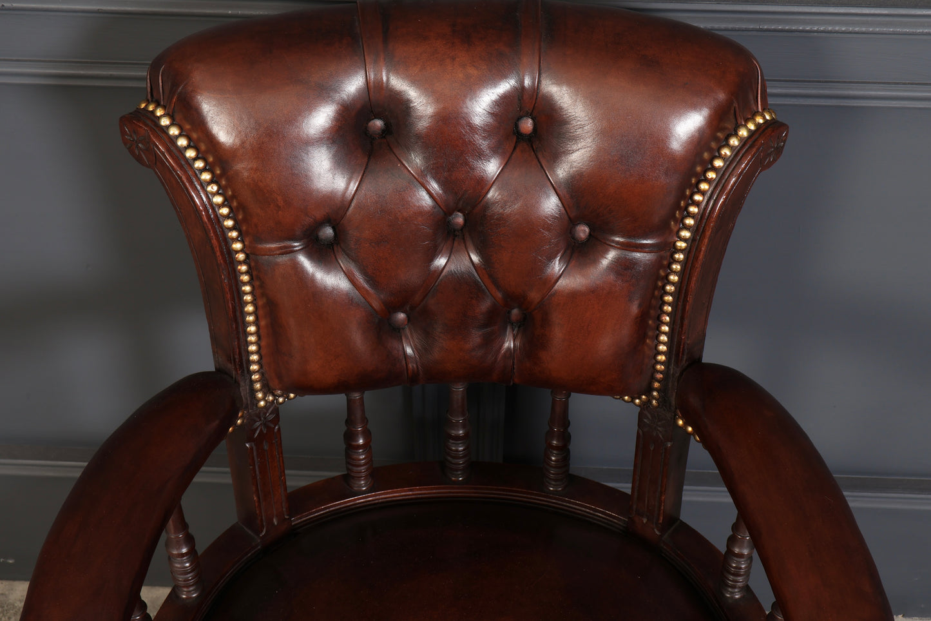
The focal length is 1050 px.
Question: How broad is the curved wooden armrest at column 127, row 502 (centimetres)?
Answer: approx. 8.0 centimetres

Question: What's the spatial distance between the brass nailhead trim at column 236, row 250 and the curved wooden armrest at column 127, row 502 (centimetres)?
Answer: approx. 25.8 centimetres

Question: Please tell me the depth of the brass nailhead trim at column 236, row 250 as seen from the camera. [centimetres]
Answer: approx. 99.7 centimetres

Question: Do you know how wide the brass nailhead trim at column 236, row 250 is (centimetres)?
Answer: approx. 1.2 centimetres

